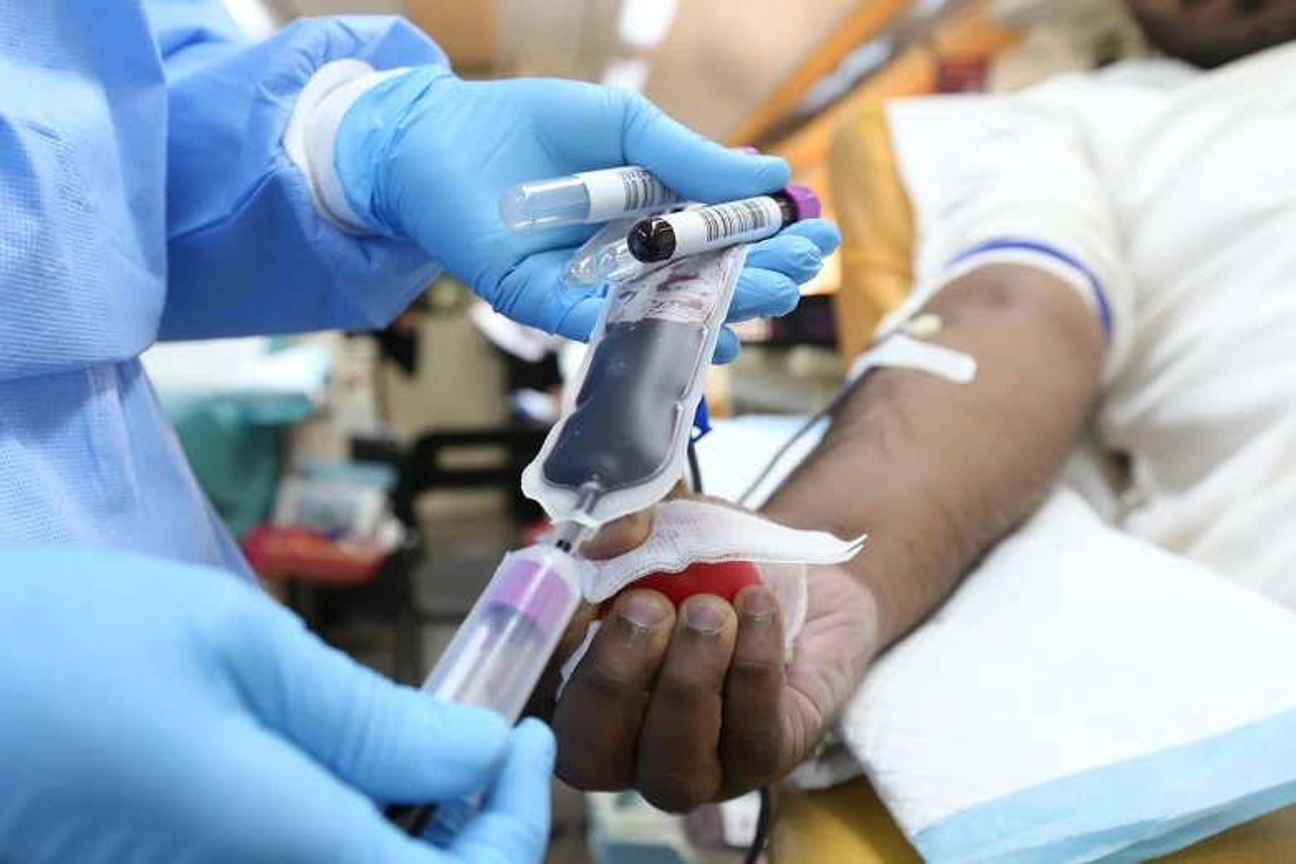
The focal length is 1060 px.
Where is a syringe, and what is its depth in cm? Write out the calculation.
Position in the image: (505, 651)
Edge pixels: (412, 833), (588, 485)
Size in pixels = √((588 - 412)² + (833 - 485)²) = 390 px
Physical size ≈ 11.0 cm
Distance from the camera = focal length × physical size / size in pixels = 1060 × 11.0 / 390 = 29.9 cm
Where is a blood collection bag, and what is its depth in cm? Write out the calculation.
Position in the image: (634, 393)
Edge pixels: (568, 518), (730, 247)
Size in pixels = √((730 - 568)² + (518 - 247)²) = 316 px
Physical size ≈ 10.2 cm
Distance from the camera = focal length × physical size / size in pixels = 1060 × 10.2 / 316 = 34.2 cm
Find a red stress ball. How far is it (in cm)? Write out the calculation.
Position in the image: (694, 583)
Edge pixels: (603, 601), (758, 573)
Size in pixels = √((758 - 603)² + (601 - 573)²) = 158 px
Physical size ≈ 5.4 cm
Distance from the camera = focal length × physical size / size in pixels = 1060 × 5.4 / 158 = 36.2 cm
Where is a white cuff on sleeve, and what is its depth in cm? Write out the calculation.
Position in the image: (323, 134)
Edge pixels: (320, 216), (336, 60)
Size in pixels = √((336 - 320)² + (216 - 60)²) = 157 px
Physical size ≈ 7.0 cm
Distance from the camera = focal length × physical size / size in pixels = 1060 × 7.0 / 157 = 47.3 cm
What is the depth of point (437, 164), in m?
0.436
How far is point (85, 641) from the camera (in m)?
0.242
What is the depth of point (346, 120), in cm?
46.9
